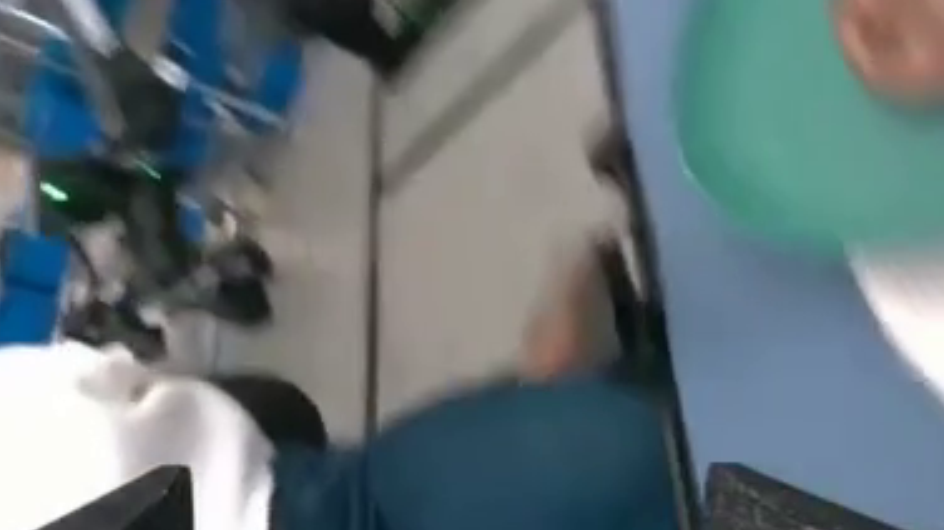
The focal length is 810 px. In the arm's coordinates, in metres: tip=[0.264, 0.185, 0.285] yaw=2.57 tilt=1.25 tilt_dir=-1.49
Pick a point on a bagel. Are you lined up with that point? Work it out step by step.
Bagel: pixel (940, 38)
Where the gripper would land, going straight down: right of the picture
Gap right in the picture ≈ -0.002 m
Gap up in the picture ≈ 0.236 m
Picture right, in the arm's axes = (cos(yaw), sin(yaw)) = (cos(2.57), sin(2.57)) = (-0.841, 0.541)
Picture up, in the arm's axes = (-sin(yaw), cos(yaw)) = (-0.541, -0.841)
Move = gap right × picture right + gap up × picture up = -0.002 × (-0.841, 0.541) + 0.236 × (-0.541, -0.841) = (-0.126, -0.200) m
New position = tip + move = (0.264, 0.185) + (-0.126, -0.200) = (0.138, -0.015) m
Length of the move = √((-0.126)² + (-0.200)²) = 0.236 m
Lined up (within 0.02 m)? 0.236 ≥ 0.02, so no
